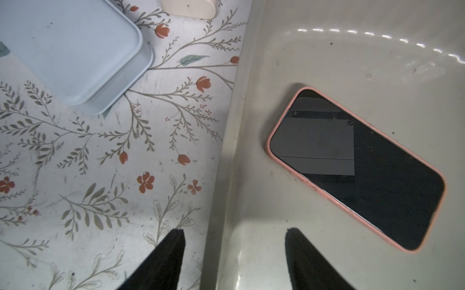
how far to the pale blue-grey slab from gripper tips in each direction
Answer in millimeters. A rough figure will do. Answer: 138 millimetres left; 93 millimetres up; 97 millimetres forward
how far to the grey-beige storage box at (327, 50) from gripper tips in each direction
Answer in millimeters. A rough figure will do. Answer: 94 millimetres right; 94 millimetres up; 121 millimetres forward
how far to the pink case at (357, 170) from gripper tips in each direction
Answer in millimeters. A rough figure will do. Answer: 104 millimetres right; 9 millimetres up; 49 millimetres forward
